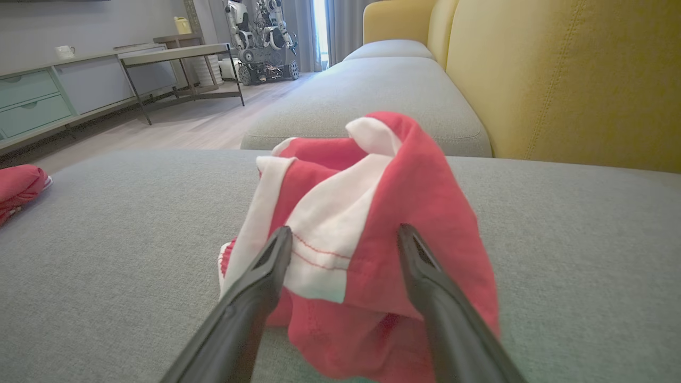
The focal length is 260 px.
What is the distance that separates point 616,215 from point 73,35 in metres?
3.124

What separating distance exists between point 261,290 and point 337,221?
1.55 inches

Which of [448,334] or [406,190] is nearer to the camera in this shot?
[448,334]

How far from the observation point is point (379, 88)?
2.345ft

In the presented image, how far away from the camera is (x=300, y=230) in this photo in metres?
0.109

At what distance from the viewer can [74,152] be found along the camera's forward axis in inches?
62.50

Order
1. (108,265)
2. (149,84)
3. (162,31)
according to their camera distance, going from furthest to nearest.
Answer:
(162,31) > (149,84) > (108,265)

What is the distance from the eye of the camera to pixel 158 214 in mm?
259

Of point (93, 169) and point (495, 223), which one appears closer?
point (495, 223)

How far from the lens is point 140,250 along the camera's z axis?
0.712 feet

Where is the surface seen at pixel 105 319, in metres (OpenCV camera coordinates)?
(-0.156, 0.071, 0.167)

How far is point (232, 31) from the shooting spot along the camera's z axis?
3.070 meters

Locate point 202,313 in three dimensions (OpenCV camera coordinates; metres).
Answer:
(-0.088, 0.064, 0.165)

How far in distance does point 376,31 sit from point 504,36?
2.306m

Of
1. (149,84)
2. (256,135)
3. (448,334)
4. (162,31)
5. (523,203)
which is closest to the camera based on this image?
(448,334)

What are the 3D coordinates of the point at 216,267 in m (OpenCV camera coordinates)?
(-0.092, 0.041, 0.194)

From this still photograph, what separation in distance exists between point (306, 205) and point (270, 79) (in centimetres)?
342.4

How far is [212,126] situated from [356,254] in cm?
201.8

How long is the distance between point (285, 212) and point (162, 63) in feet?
9.943

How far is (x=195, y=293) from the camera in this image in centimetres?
17.7

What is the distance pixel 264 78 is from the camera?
3.036 metres

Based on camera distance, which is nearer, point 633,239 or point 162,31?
point 633,239

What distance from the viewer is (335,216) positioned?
107mm
